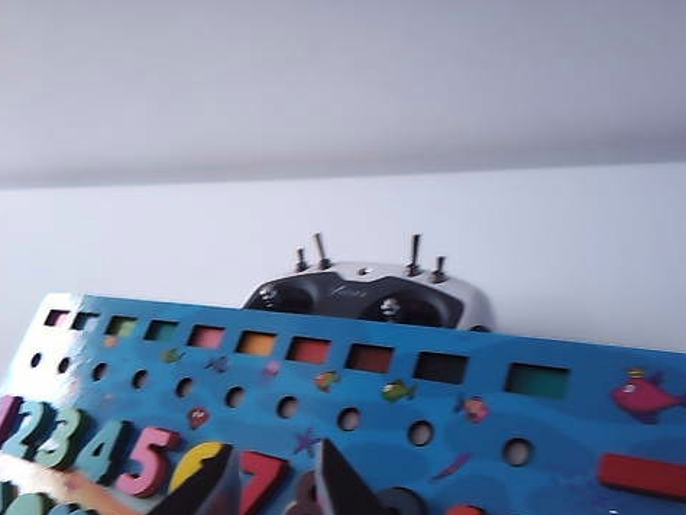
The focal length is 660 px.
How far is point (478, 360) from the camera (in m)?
0.302
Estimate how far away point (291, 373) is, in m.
0.349
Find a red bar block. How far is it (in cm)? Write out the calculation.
Location: (644, 476)
Edge pixels: (645, 493), (651, 459)
Size in pixels = sqrt((651 - 645)**2 + (493 - 459)**2) = 35 px
Physical size ~ 1.3 cm
Depth = focal length * physical size / size in pixels = 660 * 1.3 / 35 = 24.5 cm
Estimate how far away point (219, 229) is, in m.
0.626
